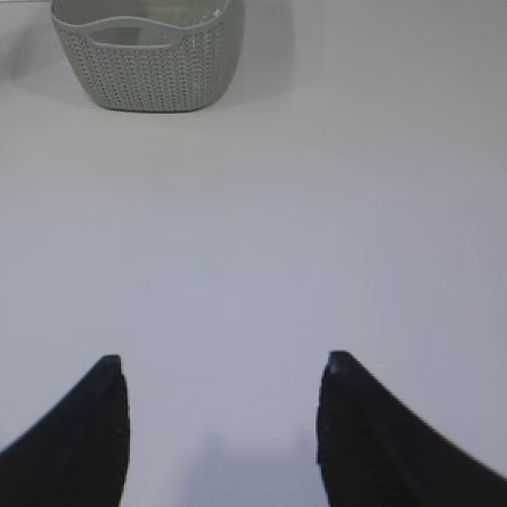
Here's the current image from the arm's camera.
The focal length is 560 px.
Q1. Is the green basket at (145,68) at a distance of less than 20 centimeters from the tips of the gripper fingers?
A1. no

